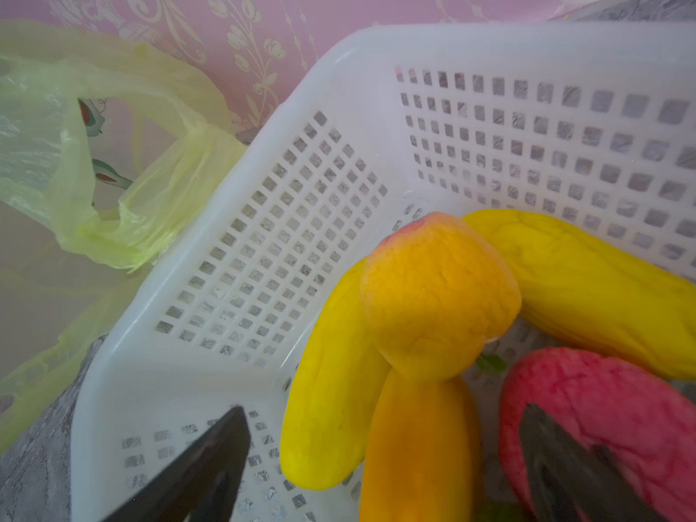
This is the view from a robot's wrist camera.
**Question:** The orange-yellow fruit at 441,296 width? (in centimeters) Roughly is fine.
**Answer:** Somewhere near 6 cm.

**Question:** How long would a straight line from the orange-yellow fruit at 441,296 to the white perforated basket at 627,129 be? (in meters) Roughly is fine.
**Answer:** Roughly 0.09 m in a straight line.

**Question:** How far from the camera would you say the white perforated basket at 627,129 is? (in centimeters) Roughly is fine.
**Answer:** The depth is 11 cm.

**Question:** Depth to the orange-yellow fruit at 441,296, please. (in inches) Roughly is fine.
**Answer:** It's about 4 in away.

